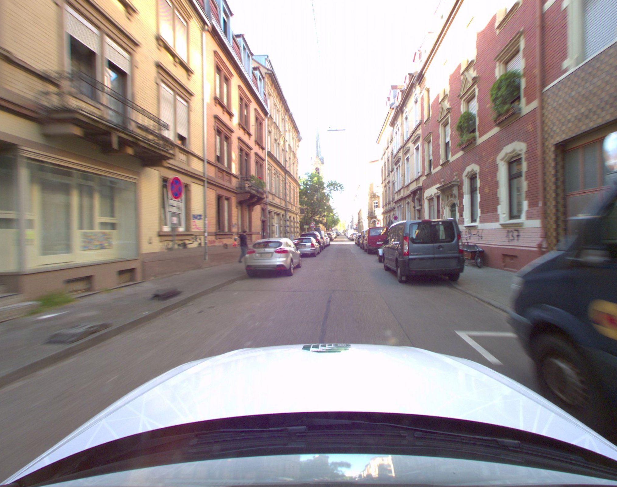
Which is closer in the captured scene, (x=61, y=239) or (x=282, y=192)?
(x=61, y=239)

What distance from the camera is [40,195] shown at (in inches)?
282

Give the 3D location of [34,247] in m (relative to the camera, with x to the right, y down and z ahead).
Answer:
(-6.08, 0.06, 6.93)

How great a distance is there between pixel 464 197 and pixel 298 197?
31.2 metres

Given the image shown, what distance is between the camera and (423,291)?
7590mm

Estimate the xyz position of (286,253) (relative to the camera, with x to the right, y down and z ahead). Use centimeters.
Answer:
(-79, 37, 1104)

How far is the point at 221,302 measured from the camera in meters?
7.19

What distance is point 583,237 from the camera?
2.04 meters

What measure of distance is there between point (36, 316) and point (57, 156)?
341 cm

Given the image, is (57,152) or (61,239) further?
(61,239)

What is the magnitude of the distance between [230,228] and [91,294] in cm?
974

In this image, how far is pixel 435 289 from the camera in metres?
7.87

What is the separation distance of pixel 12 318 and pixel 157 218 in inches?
202

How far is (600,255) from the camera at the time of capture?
1911 mm

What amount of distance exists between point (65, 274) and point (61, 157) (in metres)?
2.58

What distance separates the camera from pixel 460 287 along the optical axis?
807cm

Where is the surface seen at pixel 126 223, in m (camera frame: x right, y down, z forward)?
(-5.58, -0.62, 9.42)

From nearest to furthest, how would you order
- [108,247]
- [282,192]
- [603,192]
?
[603,192], [108,247], [282,192]

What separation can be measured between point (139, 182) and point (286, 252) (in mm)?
5178

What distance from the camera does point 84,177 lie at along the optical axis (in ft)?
27.7

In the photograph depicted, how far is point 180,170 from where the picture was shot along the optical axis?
11.6 metres

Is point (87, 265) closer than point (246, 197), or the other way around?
point (87, 265)

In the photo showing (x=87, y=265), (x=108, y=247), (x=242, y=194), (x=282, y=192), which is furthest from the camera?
(x=282, y=192)
